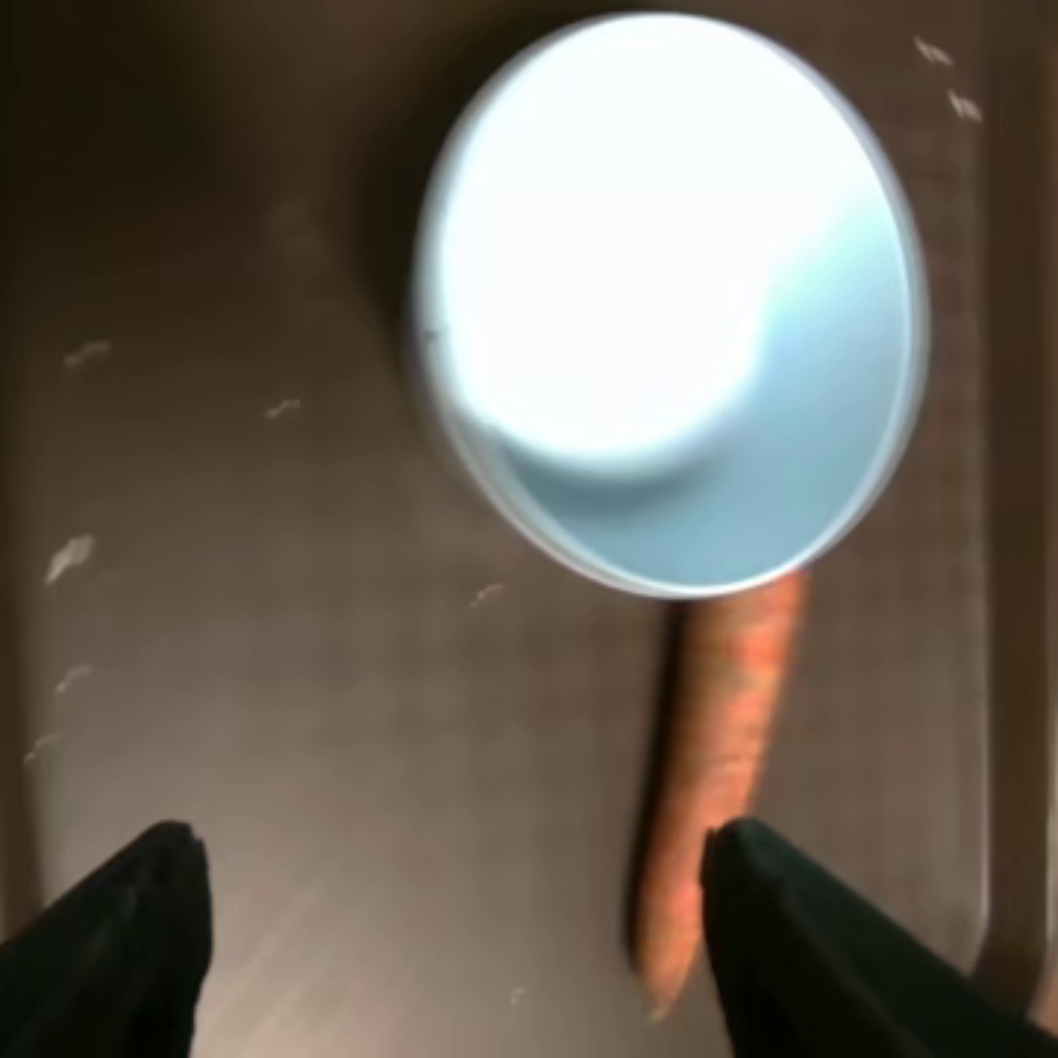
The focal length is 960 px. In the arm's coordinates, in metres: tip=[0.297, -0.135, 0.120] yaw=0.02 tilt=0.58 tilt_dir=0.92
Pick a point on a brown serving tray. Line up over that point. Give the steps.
Brown serving tray: pixel (333, 680)
Spot straight below the gripper: (228, 672)
Gap right in the picture ~ 0.025 m
Gap up in the picture ~ -0.003 m
Picture right, in the arm's axes = (cos(yaw), sin(yaw)) = (cos(0.02), sin(0.02)) = (1.000, 0.020)
Picture up, in the arm's axes = (-sin(yaw), cos(yaw)) = (-0.020, 1.000)
Move = gap right * picture right + gap up * picture up = 0.025 * (1.000, 0.020) + (-0.003) * (-0.020, 1.000) = (0.025, -0.003) m
Target = tip + move = (0.297, -0.135) + (0.025, -0.003) = (0.322, -0.138) m
Distance to move = sqrt(0.025**2 + (-0.003)**2) = 0.025 m
Lined up to begin with (within 0.02 m)? 0.025 >= 0.02, so no
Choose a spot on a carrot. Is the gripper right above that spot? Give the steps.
Carrot: pixel (739, 636)
Spot straight below the gripper: (228, 672)
Gap right in the picture ~ 0.119 m
Gap up in the picture ~ 0.006 m
Picture right, in the arm's axes = (cos(yaw), sin(yaw)) = (cos(0.02), sin(0.02)) = (1.000, 0.020)
Picture up, in the arm's axes = (-sin(yaw), cos(yaw)) = (-0.020, 1.000)
Move = gap right * picture right + gap up * picture up = 0.119 * (1.000, 0.020) + 0.006 * (-0.020, 1.000) = (0.119, 0.008) m
Target = tip + move = (0.297, -0.135) + (0.119, 0.008) = (0.416, -0.127) m
Distance to move = sqrt(0.119**2 + 0.008**2) = 0.119 m
Lined up (within 0.02 m)? 0.119 >= 0.02, so no
